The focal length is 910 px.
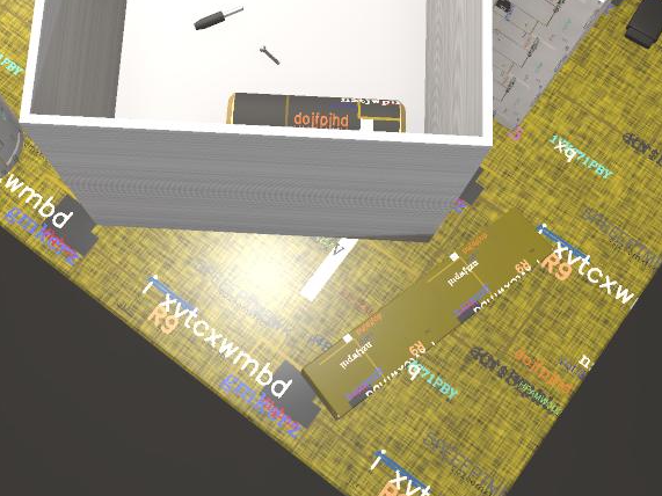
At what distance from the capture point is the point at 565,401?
69.0 centimetres

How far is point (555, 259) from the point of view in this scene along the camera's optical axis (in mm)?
716

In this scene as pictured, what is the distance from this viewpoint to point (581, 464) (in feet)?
4.633

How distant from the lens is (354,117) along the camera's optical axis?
675 millimetres

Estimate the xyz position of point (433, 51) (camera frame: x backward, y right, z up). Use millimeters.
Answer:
(-706, 79, 152)

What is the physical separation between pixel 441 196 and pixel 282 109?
0.497 ft

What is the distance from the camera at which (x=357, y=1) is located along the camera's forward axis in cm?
75.5

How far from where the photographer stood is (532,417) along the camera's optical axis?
686 millimetres

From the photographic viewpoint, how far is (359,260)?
27.83 inches

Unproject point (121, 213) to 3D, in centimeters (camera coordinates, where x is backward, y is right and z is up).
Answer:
(-66.6, -15.6, 2.5)

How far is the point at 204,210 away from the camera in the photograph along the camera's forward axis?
2.124 ft

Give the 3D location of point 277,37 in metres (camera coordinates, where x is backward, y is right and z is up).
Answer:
(-0.744, -0.044, 0.174)

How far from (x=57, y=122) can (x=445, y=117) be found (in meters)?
0.269

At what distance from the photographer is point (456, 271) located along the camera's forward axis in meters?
0.668

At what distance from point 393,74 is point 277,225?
166 mm
